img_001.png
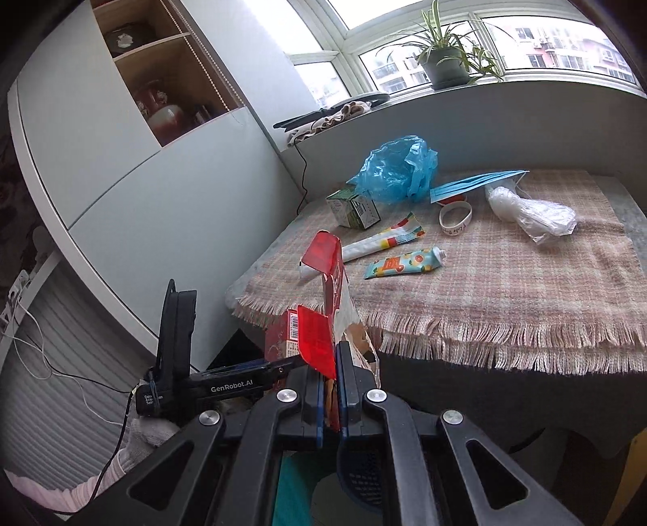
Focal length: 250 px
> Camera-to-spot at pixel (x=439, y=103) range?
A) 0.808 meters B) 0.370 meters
B
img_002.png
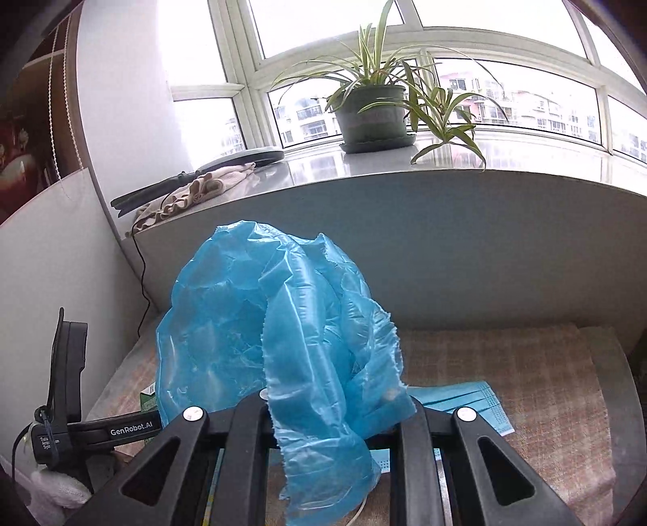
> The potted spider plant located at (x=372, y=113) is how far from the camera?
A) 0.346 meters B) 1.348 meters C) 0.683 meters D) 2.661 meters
A
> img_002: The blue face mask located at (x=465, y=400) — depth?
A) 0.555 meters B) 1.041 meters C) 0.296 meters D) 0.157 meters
D
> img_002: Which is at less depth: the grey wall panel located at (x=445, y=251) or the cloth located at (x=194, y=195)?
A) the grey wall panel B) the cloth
A
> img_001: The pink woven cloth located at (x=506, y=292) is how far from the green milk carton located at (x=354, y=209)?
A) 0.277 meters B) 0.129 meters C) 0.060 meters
A
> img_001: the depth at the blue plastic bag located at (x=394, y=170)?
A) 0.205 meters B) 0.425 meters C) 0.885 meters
B
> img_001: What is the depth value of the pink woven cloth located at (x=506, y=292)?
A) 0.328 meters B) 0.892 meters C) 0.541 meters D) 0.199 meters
D
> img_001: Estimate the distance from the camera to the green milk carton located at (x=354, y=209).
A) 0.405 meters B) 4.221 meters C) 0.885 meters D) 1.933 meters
A
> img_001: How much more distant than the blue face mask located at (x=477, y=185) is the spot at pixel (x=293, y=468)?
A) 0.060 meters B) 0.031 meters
A
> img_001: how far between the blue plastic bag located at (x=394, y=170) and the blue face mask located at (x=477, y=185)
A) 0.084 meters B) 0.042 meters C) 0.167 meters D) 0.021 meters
C
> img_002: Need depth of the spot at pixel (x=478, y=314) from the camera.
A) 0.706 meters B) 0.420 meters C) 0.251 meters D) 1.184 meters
C
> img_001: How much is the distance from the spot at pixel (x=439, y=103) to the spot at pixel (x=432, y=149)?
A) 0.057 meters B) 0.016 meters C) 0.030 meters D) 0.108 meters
D
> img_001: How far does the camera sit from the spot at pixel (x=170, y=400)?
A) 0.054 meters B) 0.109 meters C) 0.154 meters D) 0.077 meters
C
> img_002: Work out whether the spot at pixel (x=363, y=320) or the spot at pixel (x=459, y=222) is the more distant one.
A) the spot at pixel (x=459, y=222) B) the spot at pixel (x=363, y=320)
A
